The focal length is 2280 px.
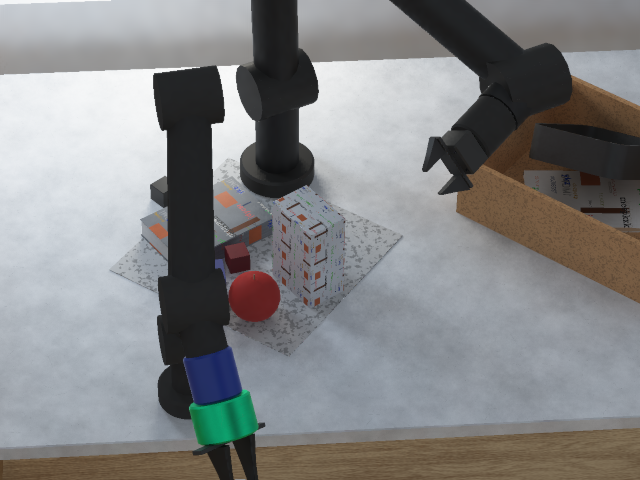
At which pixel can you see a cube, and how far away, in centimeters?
(237,258), 371.6 centimeters

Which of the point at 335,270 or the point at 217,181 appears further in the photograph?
the point at 217,181

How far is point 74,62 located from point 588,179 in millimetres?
983

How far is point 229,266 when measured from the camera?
12.241 ft

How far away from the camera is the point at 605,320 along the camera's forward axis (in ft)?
12.037

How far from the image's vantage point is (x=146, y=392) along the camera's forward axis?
3.540 meters

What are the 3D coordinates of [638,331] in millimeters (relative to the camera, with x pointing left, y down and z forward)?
(-509, 146, 3652)

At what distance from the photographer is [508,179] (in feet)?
12.259

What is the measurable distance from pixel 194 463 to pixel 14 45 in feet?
2.876

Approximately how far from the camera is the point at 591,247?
3.696m

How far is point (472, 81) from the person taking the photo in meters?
4.115

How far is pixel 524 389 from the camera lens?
3.555 metres

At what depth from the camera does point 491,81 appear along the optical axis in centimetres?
342.6

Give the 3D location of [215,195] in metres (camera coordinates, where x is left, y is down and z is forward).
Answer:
(0.175, -0.075, 3.824)

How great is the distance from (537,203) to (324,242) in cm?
37.2

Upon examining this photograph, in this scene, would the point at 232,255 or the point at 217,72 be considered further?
the point at 232,255

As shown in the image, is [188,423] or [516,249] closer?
[188,423]

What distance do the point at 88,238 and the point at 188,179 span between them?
0.828m
